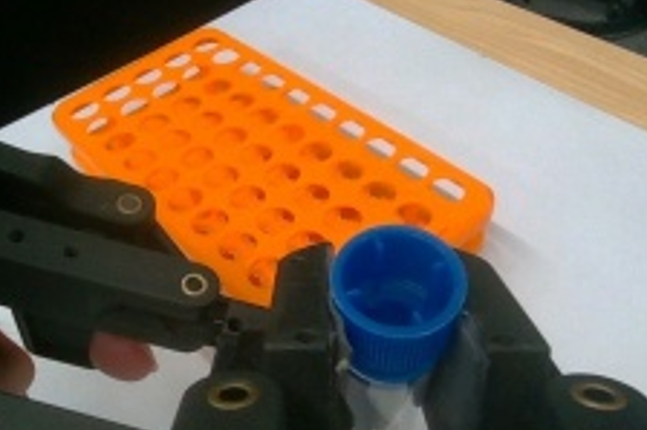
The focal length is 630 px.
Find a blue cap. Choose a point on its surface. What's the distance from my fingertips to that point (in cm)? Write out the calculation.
Where the fingertips would meet: pixel (366, 312), depth ≈ 11.2 cm
Blue cap: pixel (402, 298), depth ≈ 8.9 cm
Forward = object depth - fingertip depth = 8.9 - 11.2 = -2.3 cm
Right of the fingertips ≈ 0.3 cm
Down from the fingertips ≈ -0.4 cm
Straight-line distance = √(forward² + right² + down²) = √((-2.3)² + 0.3² + (-0.4)²) = 2.4 cm
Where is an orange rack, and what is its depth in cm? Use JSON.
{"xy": [284, 180], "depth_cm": 31.8}
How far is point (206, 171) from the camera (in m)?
0.32
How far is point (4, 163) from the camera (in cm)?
11.6
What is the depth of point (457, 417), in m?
0.08
